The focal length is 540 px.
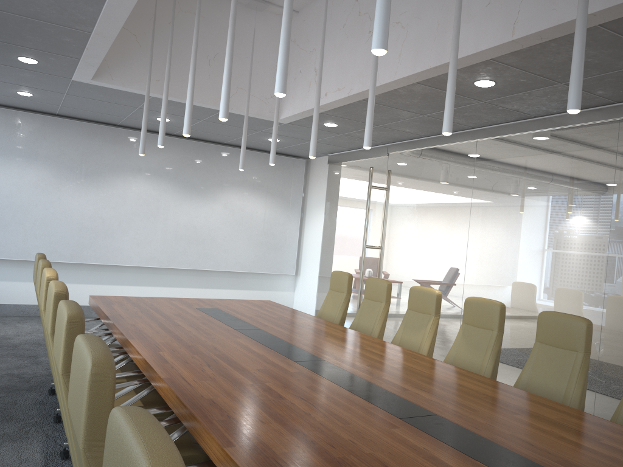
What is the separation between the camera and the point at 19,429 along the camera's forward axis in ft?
14.6

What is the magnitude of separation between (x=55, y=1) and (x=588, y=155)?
5448 mm

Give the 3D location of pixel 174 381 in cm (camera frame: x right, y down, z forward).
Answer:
(-80, 86, 313)

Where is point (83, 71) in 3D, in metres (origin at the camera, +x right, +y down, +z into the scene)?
(-2.67, -1.90, 6.31)

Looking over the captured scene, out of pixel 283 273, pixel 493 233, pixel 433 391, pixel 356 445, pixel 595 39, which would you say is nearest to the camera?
pixel 356 445

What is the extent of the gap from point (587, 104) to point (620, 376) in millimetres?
2859

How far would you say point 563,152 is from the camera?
6218mm

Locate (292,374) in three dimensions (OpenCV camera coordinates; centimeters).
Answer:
(-13, 93, 355)

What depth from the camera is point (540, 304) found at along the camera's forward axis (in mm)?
6315

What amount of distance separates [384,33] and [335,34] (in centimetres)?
467

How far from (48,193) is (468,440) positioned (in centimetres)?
859

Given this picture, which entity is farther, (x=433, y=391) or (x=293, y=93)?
(x=293, y=93)

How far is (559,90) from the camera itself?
541 centimetres

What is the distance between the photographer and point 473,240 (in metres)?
7.32

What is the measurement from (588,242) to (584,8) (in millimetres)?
3519

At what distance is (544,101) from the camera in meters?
5.85

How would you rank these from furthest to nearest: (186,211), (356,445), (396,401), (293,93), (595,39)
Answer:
1. (186,211)
2. (293,93)
3. (595,39)
4. (396,401)
5. (356,445)

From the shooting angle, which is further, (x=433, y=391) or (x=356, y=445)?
(x=433, y=391)

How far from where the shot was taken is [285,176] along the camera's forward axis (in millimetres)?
11336

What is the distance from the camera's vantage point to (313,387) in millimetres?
3289

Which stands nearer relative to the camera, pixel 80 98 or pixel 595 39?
pixel 595 39

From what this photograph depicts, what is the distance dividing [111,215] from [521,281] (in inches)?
274

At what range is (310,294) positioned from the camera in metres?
11.2
